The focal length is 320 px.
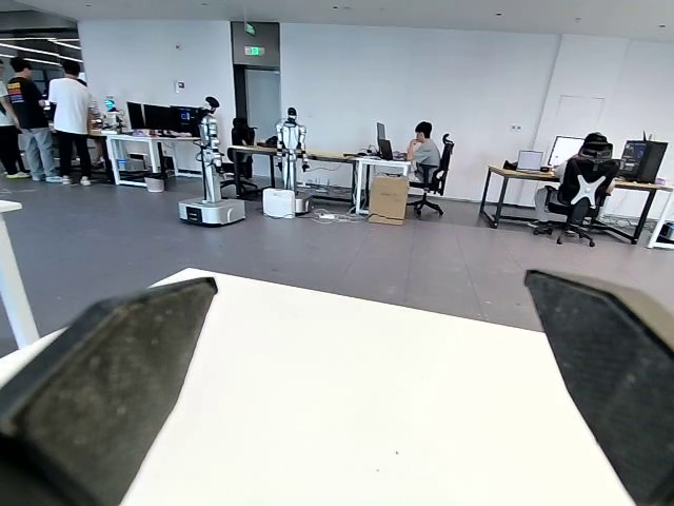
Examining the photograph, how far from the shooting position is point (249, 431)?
12.04 inches

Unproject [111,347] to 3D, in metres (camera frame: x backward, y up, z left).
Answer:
(-0.053, -0.013, 0.040)

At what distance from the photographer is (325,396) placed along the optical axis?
354 mm

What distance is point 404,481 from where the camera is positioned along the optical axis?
27.3cm

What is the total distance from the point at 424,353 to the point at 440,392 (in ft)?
0.228

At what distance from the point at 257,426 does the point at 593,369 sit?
12.35 inches

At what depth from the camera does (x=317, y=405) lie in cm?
34.3

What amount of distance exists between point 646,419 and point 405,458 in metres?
0.280

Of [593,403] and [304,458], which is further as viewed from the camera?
[304,458]

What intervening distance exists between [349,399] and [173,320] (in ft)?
1.037

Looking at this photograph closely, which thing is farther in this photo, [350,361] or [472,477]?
[350,361]

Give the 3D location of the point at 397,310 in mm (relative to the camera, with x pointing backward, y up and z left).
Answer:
(-537, -69, -70)

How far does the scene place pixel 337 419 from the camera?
0.328m

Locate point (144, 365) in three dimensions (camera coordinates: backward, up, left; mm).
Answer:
(-60, -18, 40)

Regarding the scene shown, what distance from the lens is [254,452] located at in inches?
11.27

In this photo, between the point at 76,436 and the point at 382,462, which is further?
the point at 382,462

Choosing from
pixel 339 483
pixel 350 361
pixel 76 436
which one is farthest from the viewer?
pixel 350 361

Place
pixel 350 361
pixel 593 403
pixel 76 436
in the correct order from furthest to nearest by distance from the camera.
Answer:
1. pixel 350 361
2. pixel 593 403
3. pixel 76 436

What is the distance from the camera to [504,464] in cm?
29.5

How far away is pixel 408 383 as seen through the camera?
1.268 feet

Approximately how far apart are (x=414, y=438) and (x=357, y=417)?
0.059 metres

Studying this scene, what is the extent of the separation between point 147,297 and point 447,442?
32.5cm

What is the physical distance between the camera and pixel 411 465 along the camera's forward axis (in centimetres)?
28.8
